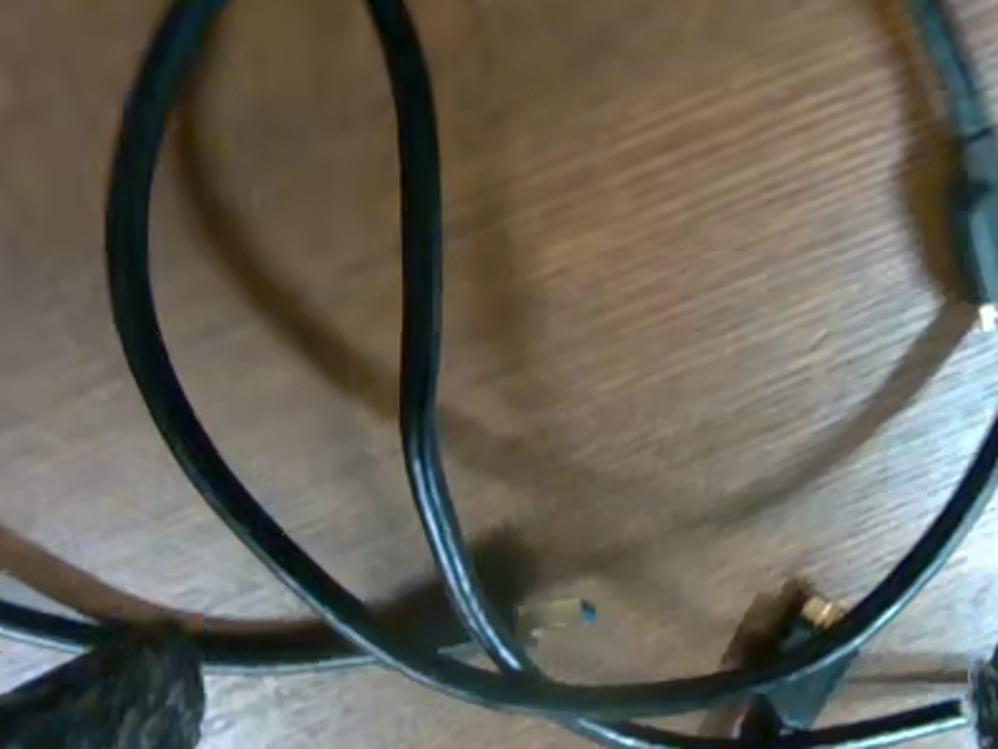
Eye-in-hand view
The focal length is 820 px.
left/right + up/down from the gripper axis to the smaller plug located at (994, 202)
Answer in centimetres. right 7.3 and up 3.6
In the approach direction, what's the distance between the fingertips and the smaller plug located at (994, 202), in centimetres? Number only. 8.1
